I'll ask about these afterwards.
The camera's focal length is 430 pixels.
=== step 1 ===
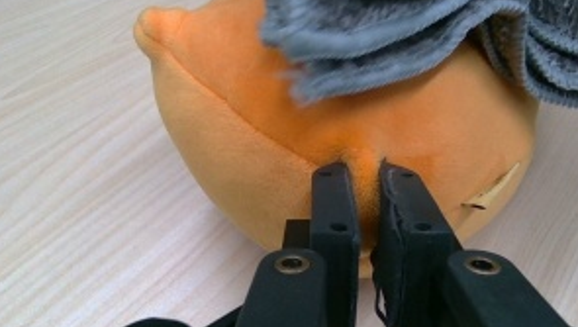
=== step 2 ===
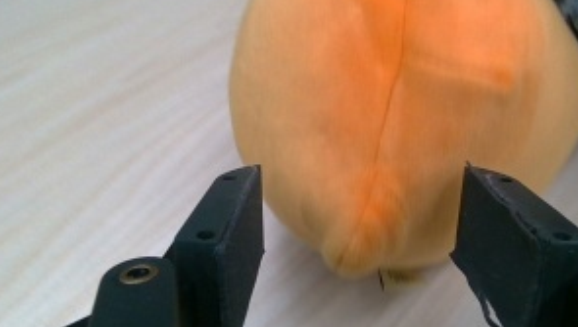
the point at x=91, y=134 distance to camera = 241mm
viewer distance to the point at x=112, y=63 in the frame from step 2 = 278mm
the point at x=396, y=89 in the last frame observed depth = 121mm
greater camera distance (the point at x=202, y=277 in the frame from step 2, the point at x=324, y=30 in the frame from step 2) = the point at x=324, y=30 in the frame from step 2
